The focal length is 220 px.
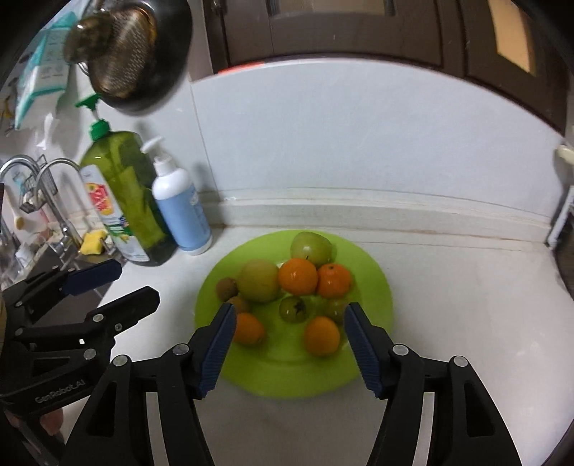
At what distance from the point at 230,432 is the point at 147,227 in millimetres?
288

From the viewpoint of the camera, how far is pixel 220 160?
1.016 ft

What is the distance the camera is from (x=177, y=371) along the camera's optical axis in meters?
0.06

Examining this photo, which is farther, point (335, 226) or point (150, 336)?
point (335, 226)

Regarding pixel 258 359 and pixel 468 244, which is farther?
pixel 468 244

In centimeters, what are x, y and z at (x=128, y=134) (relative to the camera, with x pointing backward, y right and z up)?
(-22.1, -22.9, 15.9)

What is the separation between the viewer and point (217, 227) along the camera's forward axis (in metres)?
0.38

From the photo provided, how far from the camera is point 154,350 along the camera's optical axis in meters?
0.21

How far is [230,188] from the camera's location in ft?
1.13

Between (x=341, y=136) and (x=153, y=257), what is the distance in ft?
1.09

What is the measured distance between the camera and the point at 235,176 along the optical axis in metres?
0.33

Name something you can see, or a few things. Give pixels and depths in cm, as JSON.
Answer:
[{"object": "large yellow-green fruit", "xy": [258, 280], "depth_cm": 22.6}, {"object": "white counter", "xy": [448, 287], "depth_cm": 23.4}, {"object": "green apple", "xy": [310, 247], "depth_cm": 25.0}]

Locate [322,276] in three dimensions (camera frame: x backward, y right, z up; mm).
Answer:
(-229, 34, -32)

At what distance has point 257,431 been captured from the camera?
14.6 cm

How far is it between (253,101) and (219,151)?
9.5 cm

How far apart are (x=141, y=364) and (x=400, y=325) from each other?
0.772 feet

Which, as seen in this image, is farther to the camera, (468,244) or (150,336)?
(468,244)

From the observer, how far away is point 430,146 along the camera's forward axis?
23.6 centimetres
